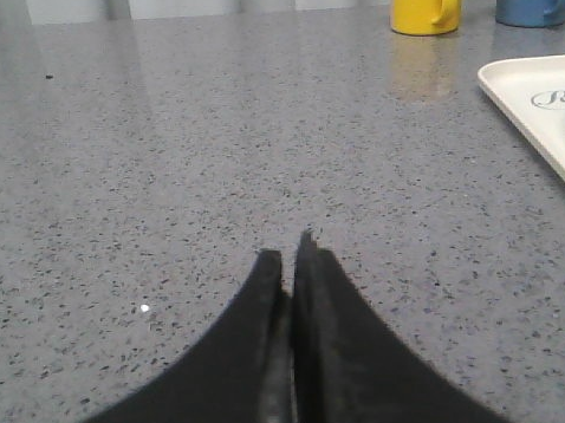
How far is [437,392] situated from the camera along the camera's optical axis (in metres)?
0.067

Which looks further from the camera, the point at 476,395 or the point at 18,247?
the point at 18,247

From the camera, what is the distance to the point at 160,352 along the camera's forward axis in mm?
210

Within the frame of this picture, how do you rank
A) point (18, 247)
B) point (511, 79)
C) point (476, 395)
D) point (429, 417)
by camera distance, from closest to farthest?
point (429, 417) < point (476, 395) < point (18, 247) < point (511, 79)

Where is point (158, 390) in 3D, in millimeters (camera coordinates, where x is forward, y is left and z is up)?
(68, 14, -20)

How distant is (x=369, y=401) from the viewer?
0.065m

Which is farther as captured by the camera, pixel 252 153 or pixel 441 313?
pixel 252 153

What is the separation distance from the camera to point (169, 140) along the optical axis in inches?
14.44

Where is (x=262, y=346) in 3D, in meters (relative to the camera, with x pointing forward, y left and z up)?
(0.079, 0.003, -0.018)

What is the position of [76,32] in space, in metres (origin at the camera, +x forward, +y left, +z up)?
(0.641, 0.230, 0.200)

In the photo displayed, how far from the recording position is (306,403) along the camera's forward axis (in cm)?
9.0

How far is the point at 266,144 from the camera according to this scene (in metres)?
0.350

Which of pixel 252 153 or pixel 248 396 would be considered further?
pixel 252 153

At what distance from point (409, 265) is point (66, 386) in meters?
0.134

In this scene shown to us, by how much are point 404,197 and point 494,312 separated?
0.086 meters

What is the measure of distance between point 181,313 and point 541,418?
127 mm

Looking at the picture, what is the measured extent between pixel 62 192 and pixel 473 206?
0.701ft

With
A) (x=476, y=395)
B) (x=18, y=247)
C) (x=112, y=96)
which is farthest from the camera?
(x=112, y=96)

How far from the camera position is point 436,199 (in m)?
0.282

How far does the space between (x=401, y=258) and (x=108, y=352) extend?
0.119 meters

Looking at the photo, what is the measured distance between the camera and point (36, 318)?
0.758 ft

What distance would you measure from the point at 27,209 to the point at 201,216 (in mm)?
93

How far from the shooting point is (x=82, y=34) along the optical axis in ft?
2.061
